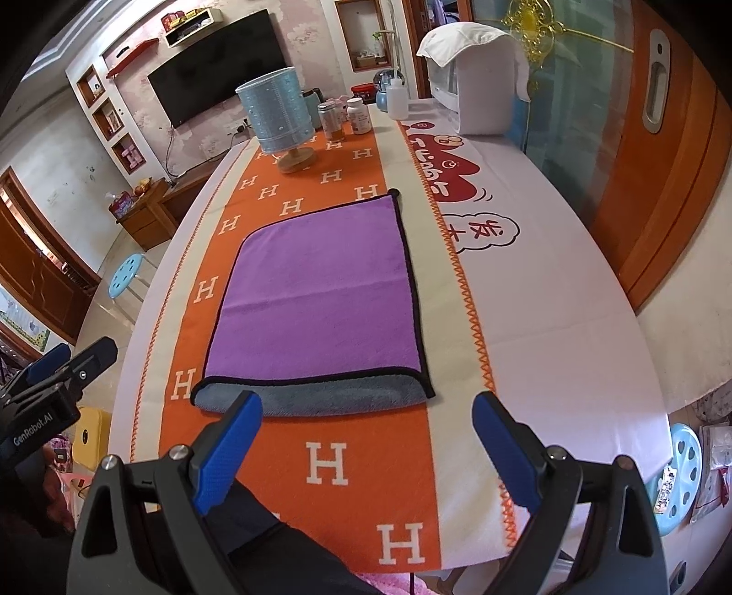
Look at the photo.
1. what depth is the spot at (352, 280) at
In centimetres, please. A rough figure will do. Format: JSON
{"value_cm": 37}
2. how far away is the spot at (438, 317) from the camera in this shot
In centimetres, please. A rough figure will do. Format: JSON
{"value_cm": 32}
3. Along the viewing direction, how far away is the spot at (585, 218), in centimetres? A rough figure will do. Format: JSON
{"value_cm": 40}
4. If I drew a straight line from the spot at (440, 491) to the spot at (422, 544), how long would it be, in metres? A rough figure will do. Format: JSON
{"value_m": 0.06}
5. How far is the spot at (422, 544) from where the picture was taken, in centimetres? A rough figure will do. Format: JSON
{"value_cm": 20}
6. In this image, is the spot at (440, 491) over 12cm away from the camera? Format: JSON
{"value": true}
